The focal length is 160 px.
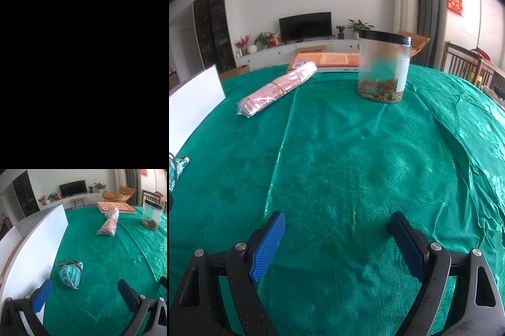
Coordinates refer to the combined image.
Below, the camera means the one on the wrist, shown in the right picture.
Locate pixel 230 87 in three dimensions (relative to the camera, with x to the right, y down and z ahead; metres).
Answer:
(-0.322, -0.248, 0.359)

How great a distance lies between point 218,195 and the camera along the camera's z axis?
13.2cm

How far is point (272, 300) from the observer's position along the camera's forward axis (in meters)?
0.08

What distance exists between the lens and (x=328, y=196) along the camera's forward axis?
0.432 ft

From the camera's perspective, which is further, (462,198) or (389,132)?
(389,132)

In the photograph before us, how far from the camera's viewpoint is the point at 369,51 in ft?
0.60

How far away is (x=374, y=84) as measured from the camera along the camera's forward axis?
8.65 inches

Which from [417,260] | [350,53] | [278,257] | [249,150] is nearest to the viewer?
[417,260]

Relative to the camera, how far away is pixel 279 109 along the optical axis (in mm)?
228

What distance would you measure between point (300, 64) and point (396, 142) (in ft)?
1.09

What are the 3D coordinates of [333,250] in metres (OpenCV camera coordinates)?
(-0.002, 0.059, 0.103)

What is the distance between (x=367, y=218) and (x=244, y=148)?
0.16m

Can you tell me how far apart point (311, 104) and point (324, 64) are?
0.587 ft

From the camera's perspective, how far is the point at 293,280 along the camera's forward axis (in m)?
0.09

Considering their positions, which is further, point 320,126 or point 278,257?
point 320,126

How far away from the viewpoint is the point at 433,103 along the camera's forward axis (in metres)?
0.24

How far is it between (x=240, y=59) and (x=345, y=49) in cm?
185.1

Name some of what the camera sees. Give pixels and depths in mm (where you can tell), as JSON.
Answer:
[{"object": "white box wall", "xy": [177, 113]}, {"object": "jar", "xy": [384, 67], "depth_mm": 193}, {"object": "pink roll", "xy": [278, 89], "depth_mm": 243}, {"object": "pouch", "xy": [169, 169]}, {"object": "book", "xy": [329, 60], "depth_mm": 347}]
